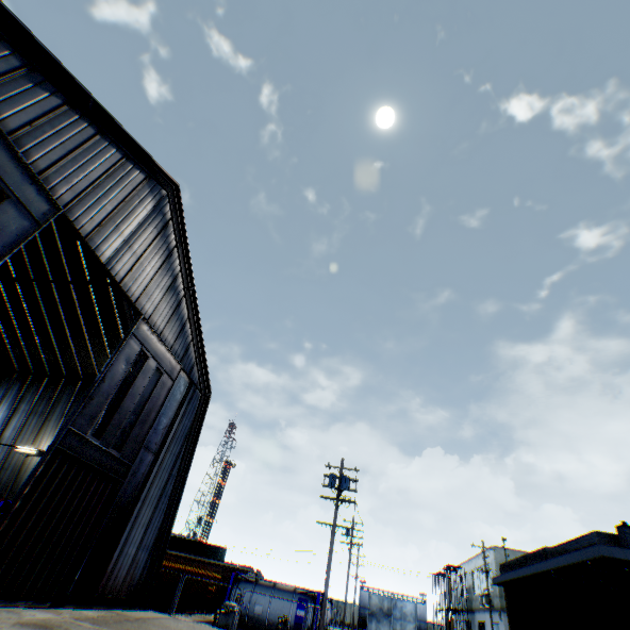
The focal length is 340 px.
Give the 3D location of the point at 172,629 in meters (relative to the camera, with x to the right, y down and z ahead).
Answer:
(-5.64, 12.47, 13.89)

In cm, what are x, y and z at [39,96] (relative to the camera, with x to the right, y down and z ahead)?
(-903, -719, 1112)

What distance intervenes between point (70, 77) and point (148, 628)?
19994mm

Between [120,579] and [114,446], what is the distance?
21.9ft

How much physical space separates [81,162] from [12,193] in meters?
3.13

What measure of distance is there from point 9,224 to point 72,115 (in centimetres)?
487

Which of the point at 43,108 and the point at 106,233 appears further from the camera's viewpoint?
the point at 106,233

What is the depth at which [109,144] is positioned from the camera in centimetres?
1390

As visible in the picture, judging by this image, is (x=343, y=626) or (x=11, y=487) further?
(x=343, y=626)

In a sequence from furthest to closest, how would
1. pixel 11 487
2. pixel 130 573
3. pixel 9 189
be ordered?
pixel 11 487
pixel 130 573
pixel 9 189

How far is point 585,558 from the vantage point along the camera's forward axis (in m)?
14.1

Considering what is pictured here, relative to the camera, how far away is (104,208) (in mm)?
13932

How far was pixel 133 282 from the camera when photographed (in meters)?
15.8

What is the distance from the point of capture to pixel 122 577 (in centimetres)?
1651

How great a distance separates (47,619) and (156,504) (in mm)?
8191

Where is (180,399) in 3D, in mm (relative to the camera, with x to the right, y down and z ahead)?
(-7834, 4896, 20029)

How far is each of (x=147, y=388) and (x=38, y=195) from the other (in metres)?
9.72

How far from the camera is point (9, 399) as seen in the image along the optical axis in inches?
989

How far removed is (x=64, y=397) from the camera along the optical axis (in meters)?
24.5

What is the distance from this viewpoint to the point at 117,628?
1165 cm

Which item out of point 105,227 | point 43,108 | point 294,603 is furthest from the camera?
point 294,603

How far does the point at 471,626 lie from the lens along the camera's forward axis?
140 feet

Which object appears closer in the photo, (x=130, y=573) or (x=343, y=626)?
(x=130, y=573)
